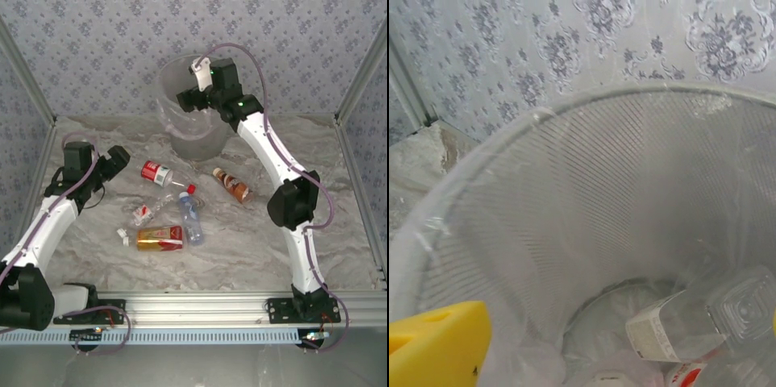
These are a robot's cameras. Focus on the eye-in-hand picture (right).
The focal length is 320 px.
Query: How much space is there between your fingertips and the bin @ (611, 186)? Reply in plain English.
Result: Estimated at 0.16 meters.
